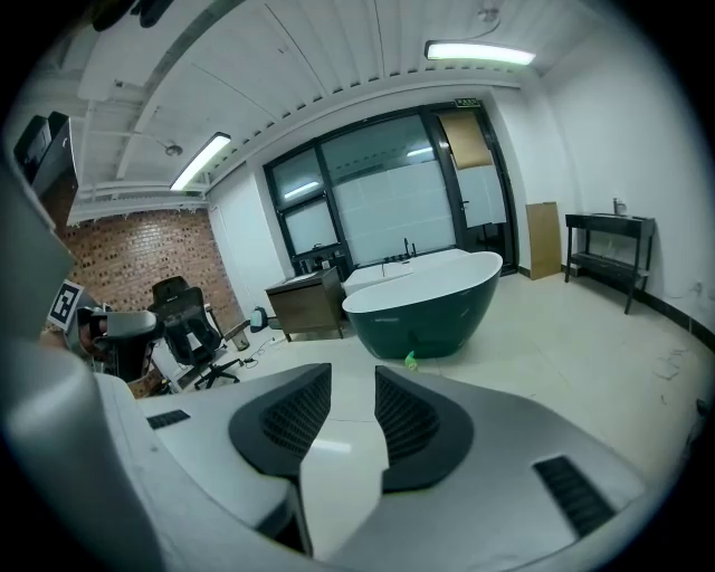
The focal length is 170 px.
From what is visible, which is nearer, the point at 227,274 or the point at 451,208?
the point at 451,208

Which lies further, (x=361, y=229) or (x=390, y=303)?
(x=361, y=229)

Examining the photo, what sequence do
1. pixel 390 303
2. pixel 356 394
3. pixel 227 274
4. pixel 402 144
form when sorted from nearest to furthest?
pixel 356 394
pixel 390 303
pixel 402 144
pixel 227 274

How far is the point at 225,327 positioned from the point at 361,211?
2.851 m

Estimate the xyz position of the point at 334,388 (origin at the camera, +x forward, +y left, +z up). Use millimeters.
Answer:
(1110, 159, -760)

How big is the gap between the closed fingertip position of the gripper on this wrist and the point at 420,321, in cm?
96.7

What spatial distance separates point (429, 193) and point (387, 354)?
6.396ft

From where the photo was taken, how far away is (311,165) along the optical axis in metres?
2.043

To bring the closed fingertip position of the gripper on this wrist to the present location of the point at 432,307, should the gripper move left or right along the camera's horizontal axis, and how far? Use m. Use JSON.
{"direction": "right", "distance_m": 0.445}

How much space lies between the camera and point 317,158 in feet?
6.417

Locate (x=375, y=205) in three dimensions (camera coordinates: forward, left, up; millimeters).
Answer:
(2067, -254, 1036)

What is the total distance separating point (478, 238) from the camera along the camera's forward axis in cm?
193.8

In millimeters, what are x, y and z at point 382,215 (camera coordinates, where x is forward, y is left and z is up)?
(2094, -343, 906)

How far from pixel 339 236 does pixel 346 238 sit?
0.115 meters

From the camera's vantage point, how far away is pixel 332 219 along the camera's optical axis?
2.197 m

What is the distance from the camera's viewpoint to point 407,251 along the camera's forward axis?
2.079 m

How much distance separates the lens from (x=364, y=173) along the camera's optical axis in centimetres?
196.8

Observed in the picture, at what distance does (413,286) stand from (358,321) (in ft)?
2.089

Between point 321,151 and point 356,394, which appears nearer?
point 356,394

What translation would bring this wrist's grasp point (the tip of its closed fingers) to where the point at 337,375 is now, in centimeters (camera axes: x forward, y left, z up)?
(111.7, 13.8, -66.8)

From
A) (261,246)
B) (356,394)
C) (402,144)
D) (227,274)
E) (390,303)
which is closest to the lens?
(356,394)

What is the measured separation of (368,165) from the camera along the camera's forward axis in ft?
6.325

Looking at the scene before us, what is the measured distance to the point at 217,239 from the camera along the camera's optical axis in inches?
94.94

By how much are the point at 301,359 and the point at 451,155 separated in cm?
292.5

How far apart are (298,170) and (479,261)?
251.0 cm

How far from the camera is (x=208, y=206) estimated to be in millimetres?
2219

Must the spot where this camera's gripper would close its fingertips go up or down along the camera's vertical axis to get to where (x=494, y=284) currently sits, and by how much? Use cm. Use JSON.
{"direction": "up", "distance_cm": 5.3}
